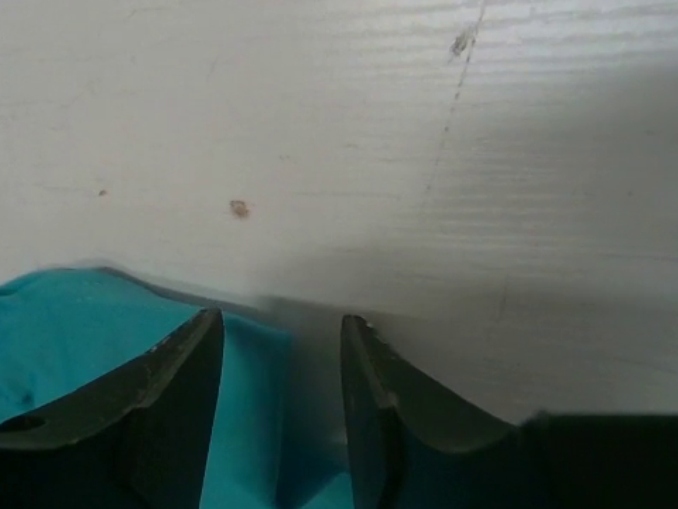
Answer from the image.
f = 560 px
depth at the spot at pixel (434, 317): 0.14 meters
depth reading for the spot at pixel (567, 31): 0.11 meters
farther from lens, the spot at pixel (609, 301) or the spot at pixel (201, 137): the spot at pixel (201, 137)
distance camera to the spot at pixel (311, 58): 0.14 meters
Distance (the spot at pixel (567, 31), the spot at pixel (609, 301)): 0.06 meters
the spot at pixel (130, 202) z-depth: 0.18 meters
